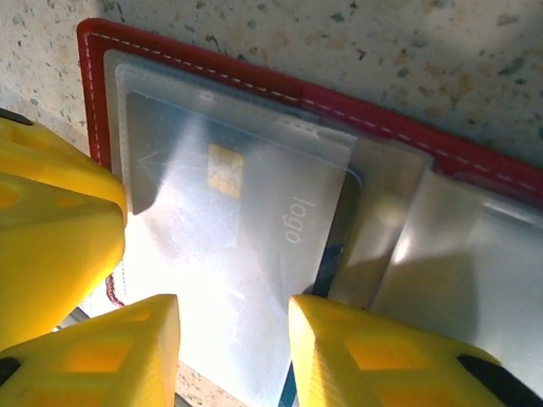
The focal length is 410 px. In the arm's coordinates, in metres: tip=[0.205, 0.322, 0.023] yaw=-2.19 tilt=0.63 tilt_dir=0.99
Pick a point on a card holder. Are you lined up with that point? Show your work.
Card holder: at (207, 62)
Where the gripper would land if lowered vertically: (254, 293)
Gap right in the picture ≈ -0.014 m
Gap up in the picture ≈ 0.053 m
Picture right, in the arm's axes = (cos(yaw), sin(yaw)) = (cos(-2.19), sin(-2.19)) = (-0.580, -0.814)
Picture up, in the arm's axes = (-sin(yaw), cos(yaw)) = (0.814, -0.580)
Move = gap right * picture right + gap up * picture up = -0.014 * (-0.580, -0.814) + 0.053 * (0.814, -0.580) = (0.051, -0.019) m
Target = tip + move = (0.205, 0.322) + (0.051, -0.019) = (0.256, 0.303) m
Length of the move = sqrt(0.051^2 + (-0.019)^2) = 0.054 m
Lined up (within 0.02 m)? 0.054 >= 0.02, so no
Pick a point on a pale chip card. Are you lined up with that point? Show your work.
Pale chip card: at (228, 210)
Where the gripper would land if lowered vertically: (254, 293)
Gap right in the picture ≈ -0.007 m
Gap up in the picture ≈ 0.022 m
Picture right, in the arm's axes = (cos(yaw), sin(yaw)) = (cos(-2.19), sin(-2.19)) = (-0.580, -0.814)
Picture up, in the arm's axes = (-sin(yaw), cos(yaw)) = (0.814, -0.580)
Move = gap right * picture right + gap up * picture up = -0.007 * (-0.580, -0.814) + 0.022 * (0.814, -0.580) = (0.022, -0.007) m
Target = tip + move = (0.205, 0.322) + (0.022, -0.007) = (0.227, 0.315) m
Length of the move = sqrt(0.022^2 + (-0.007)^2) = 0.023 m
Lined up (within 0.02 m)? 0.023 >= 0.02, so no
